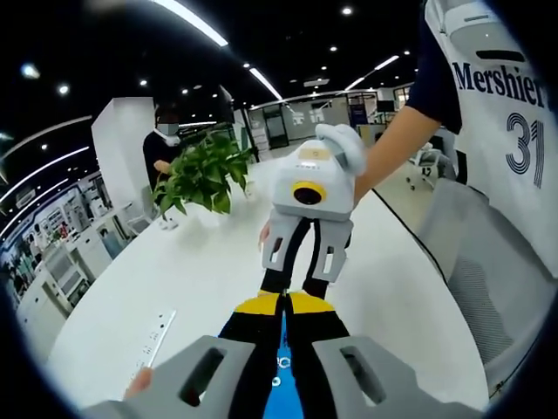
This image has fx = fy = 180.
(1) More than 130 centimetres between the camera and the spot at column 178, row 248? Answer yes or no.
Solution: No.
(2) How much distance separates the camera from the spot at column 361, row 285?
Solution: Approx. 30.6 centimetres.
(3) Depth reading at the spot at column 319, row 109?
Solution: Approx. 503.8 centimetres.
